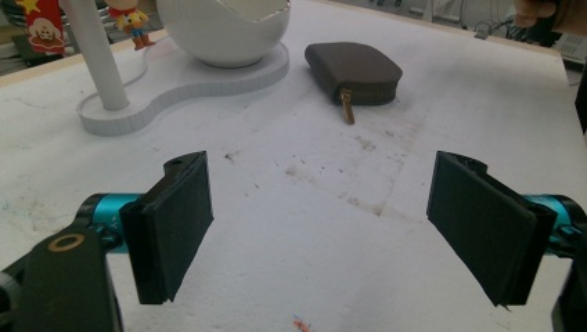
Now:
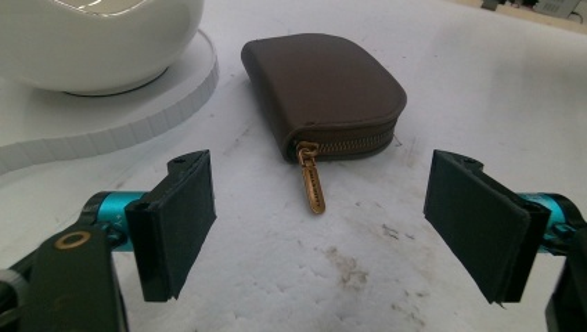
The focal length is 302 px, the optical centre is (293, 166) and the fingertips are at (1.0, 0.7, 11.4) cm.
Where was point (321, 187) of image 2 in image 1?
[352, 112]
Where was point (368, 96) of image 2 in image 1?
[381, 70]
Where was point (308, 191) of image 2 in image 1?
[345, 113]
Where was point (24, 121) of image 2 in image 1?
[180, 76]
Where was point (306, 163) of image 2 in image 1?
[345, 99]
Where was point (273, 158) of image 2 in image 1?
[325, 102]
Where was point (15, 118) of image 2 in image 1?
[177, 73]
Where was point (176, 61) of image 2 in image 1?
[267, 55]
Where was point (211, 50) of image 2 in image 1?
[286, 52]
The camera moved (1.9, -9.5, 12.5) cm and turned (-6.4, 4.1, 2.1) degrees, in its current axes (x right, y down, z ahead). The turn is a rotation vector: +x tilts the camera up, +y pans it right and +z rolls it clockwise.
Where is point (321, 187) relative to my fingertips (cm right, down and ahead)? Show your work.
Same point in image 1: (352, 112)
Lens distortion: small
Without the rotation = (352, 112) rotated by (6.4, -4.1, -2.1) degrees = (328, 75)
Shift in y = 75 − 187 = -112 px
Pixels from centre = 75 − 166 = -91 px
Depth = (focal length × move down − pixels from centre × move ahead) ÷ shift = (302 × (-9.5) − (-91) × 12.5) ÷ (-112) = (-2869 − (-1137.5)) ÷ (-112) = -1731.5 ÷ (-112) = 15.5 cm
Right of the camera = (x − centre x) × depth ÷ focal length = (321 − 293) × 15.5 ÷ 302 = 1.4 cm
Down from the camera = (y − centre y) × depth ÷ focal length = (187 − 166) × 15.5 ÷ 302 = 1.1 cm
Offset = (right, down, depth) − fingertips = (1.4, 1.1, 15.5) − (1.0, 0.7, 11.4) = (0.4, 0.4, 4.1) cm
Between the fingers? no
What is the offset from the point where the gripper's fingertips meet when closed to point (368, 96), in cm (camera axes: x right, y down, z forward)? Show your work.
Same point in image 1: (381, 70)
Lens distortion: small
Without the rotation = (381, 70) rotated by (6.4, -4.1, -2.1) degrees = (357, 31)
Shift in y = 31 − 96 = -65 px
Pixels from centre = 31 − 166 = -135 px
Depth = (focal length × move down − pixels from centre × move ahead) ÷ shift = (302 × (-9.5) − (-135) × 12.5) ÷ (-65) = (-2869 − (-1687.5)) ÷ (-65) = -1181.5 ÷ (-65) = 18.2 cm
Right of the camera = (x − centre x) × depth ÷ focal length = (368 − 293) × 18.2 ÷ 302 = 4.5 cm
Down from the camera = (y − centre y) × depth ÷ focal length = (96 − 166) × 18.2 ÷ 302 = -4.2 cm
Offset = (right, down, depth) − fingertips = (4.5, -4.2, 18.2) − (1.0, 0.7, 11.4) = (3.5, -4.9, 6.8) cm
Between the fingers? no
